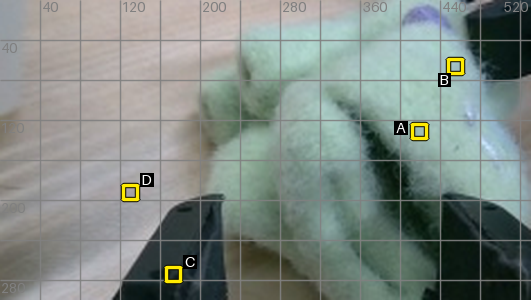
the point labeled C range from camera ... 69 millimeters.
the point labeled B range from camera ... 118 millimeters.
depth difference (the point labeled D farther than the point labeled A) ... 23 millimeters.
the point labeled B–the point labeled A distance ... 23 millimeters.
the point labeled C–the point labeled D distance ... 66 millimeters.
